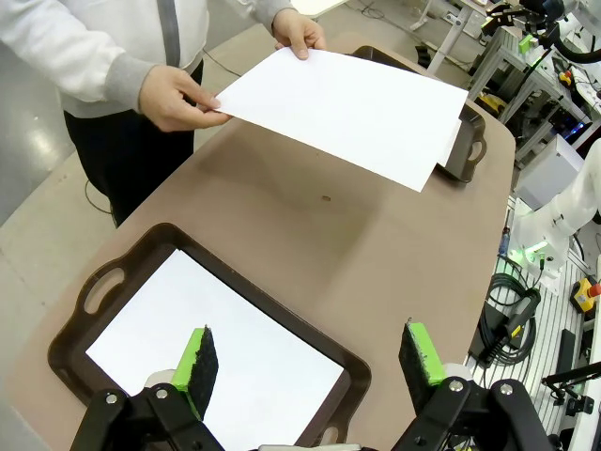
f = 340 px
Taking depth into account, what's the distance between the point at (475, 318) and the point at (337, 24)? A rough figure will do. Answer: Straight line: 264 centimetres.
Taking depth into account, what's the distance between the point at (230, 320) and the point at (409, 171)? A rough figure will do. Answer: Straight line: 31 centimetres.
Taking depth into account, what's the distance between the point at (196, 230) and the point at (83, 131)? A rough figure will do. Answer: Straight line: 35 centimetres.
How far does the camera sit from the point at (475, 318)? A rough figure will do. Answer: Depth: 55 centimetres.
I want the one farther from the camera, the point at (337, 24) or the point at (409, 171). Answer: The point at (337, 24) is more distant.
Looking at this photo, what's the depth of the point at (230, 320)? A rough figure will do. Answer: Its depth is about 46 centimetres.
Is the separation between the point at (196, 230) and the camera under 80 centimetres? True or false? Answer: True
